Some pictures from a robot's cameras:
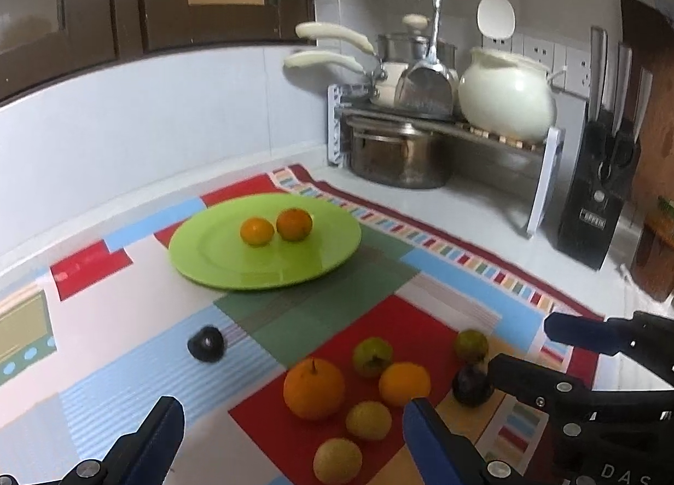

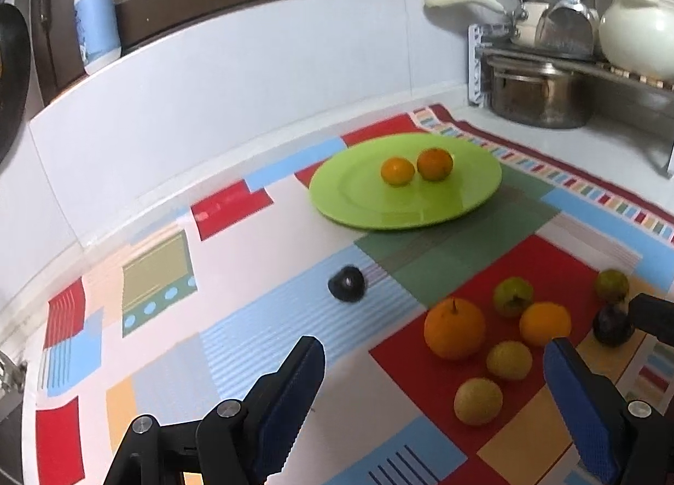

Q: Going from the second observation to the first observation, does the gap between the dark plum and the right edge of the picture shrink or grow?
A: grow
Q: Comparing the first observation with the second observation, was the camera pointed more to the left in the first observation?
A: no
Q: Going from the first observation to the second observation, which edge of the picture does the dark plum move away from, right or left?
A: left
